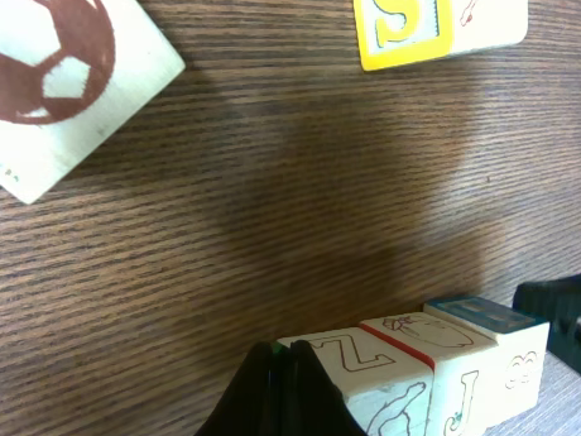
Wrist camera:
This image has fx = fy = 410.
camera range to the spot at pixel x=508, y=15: 99mm.
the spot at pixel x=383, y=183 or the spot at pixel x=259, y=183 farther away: The spot at pixel x=383, y=183.
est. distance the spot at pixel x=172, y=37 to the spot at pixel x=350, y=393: 86mm.
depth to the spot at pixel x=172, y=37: 86mm.
